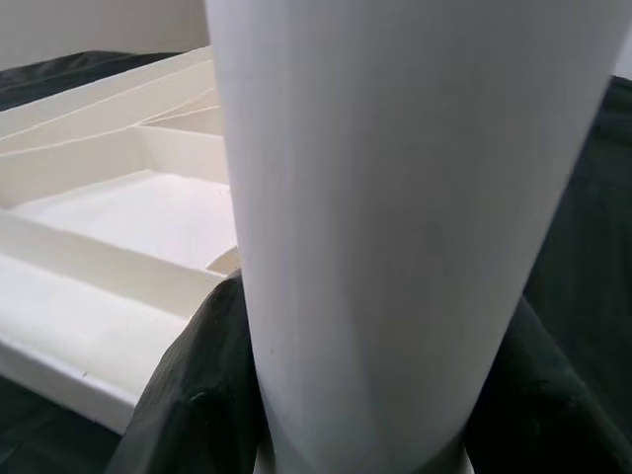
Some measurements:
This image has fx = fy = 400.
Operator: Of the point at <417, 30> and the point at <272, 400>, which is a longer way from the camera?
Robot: The point at <272, 400>
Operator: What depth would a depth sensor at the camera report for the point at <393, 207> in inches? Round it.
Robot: Around 2 in
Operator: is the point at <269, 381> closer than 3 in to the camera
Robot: Yep
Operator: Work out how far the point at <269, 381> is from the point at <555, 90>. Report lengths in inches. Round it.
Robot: Around 2 in
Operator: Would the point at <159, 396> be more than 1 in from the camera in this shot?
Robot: Yep
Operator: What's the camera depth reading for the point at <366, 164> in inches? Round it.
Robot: Around 2 in
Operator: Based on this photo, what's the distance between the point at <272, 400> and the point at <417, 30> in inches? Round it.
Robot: Around 2 in
